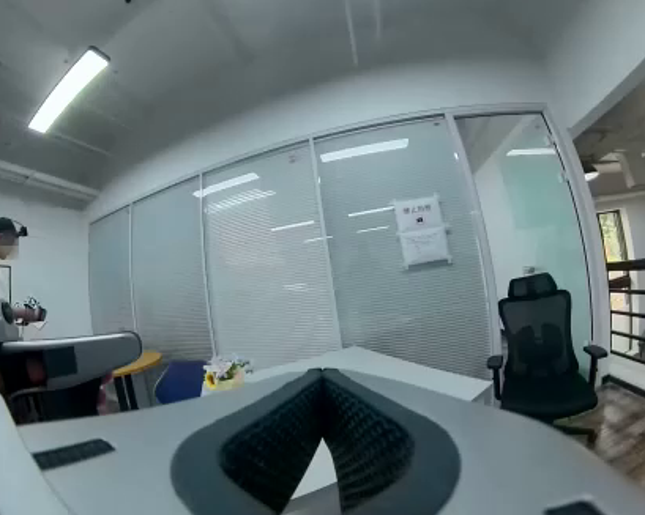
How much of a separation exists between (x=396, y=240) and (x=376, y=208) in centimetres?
28.7

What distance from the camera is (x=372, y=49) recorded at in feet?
6.15

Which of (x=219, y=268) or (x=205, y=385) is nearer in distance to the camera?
(x=205, y=385)

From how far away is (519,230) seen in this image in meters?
1.59

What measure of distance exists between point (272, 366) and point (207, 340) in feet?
2.32

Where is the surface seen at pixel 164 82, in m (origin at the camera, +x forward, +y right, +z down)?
(2.378, -2.059, -2.299)

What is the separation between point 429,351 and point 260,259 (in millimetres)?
1530

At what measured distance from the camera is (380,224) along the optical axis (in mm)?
1760

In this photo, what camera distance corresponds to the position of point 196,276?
215.3cm

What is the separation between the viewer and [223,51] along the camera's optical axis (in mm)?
2116

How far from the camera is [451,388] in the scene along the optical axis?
79.5 centimetres

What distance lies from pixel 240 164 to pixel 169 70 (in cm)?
178.6

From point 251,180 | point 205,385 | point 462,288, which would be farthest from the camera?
point 251,180

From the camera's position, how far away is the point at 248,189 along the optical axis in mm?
2073

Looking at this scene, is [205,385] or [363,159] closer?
[205,385]

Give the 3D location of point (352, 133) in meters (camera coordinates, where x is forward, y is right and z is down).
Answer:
(1.870, 0.252, -1.049)

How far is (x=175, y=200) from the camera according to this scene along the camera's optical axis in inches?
91.07

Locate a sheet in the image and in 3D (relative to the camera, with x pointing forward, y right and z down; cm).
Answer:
(418,235), at (168.4, 70.8, -16.4)
